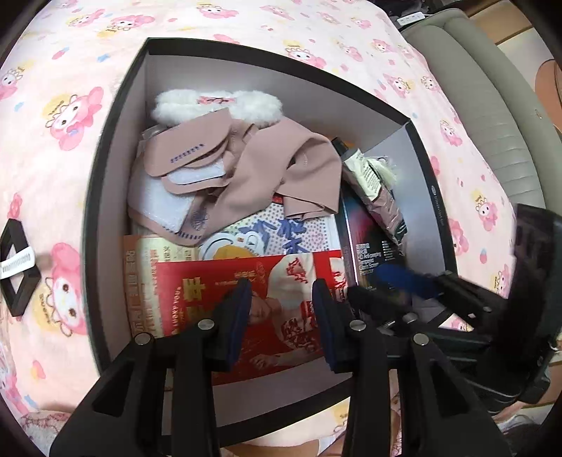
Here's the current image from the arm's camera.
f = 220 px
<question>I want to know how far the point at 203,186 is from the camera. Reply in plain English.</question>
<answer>The scene depth at the point at 203,186 is 12.2 cm.</answer>
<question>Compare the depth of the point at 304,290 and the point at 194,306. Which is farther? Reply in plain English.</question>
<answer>Between the point at 194,306 and the point at 304,290, the one that lies farther from the camera is the point at 304,290.</answer>
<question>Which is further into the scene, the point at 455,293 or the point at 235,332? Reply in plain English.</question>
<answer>Measured from the camera, the farther of the point at 455,293 and the point at 235,332 is the point at 455,293.</answer>
